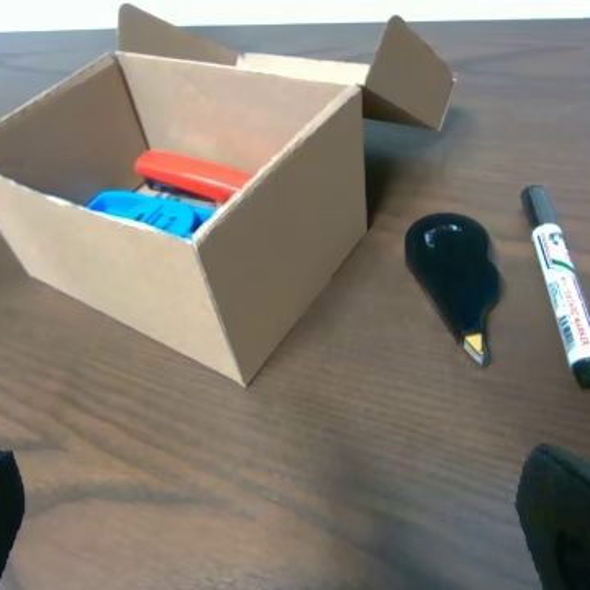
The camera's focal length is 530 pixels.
Q: For a person standing where the camera is and facing the same way, which hand, left or right, is nearer to the pen at [587, 354]?
A: right
Q: If you counted objects on each side of the photo's vertical midline, which side's count, left or right, would include the pen at [587, 354]?
A: right
